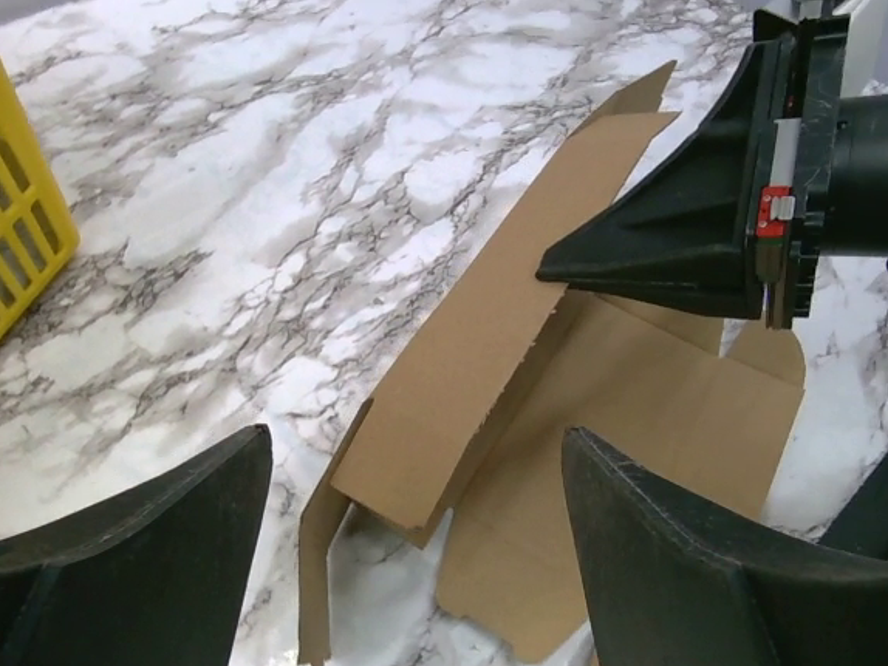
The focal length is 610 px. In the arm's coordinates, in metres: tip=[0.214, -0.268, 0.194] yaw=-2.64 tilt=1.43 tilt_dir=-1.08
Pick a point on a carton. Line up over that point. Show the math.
Carton: pixel (582, 349)
Spot straight below the gripper: (410, 533)
Gap right in the picture ≈ 0.103 m
Gap up in the picture ≈ 0.141 m
Picture right, in the arm's axes = (cos(yaw), sin(yaw)) = (cos(-2.64), sin(-2.64)) = (-0.877, -0.481)
Picture up, in the arm's axes = (-sin(yaw), cos(yaw)) = (0.481, -0.877)
Move = gap right * picture right + gap up * picture up = 0.103 * (-0.877, -0.481) + 0.141 * (0.481, -0.877) = (-0.023, -0.173) m
Target = tip + move = (0.214, -0.268) + (-0.023, -0.173) = (0.191, -0.441) m
Distance to move = sqrt((-0.023)^2 + (-0.173)^2) = 0.175 m
Lined up to begin with (within 0.02 m)? 0.175 >= 0.02, so no
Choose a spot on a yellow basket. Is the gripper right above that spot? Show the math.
Yellow basket: pixel (8, 227)
Spot straight below the gripper: (410, 533)
Gap right in the picture ≈ -0.220 m
Gap up in the picture ≈ 0.169 m
Picture right, in the arm's axes = (cos(yaw), sin(yaw)) = (cos(-2.64), sin(-2.64)) = (-0.877, -0.481)
Picture up, in the arm's axes = (-sin(yaw), cos(yaw)) = (0.481, -0.877)
Move = gap right * picture right + gap up * picture up = -0.220 * (-0.877, -0.481) + 0.169 * (0.481, -0.877) = (0.274, -0.042) m
Target = tip + move = (0.214, -0.268) + (0.274, -0.042) = (0.488, -0.310) m
Distance to move = sqrt(0.274^2 + (-0.042)^2) = 0.277 m
Lined up (within 0.02 m)? 0.277 >= 0.02, so no
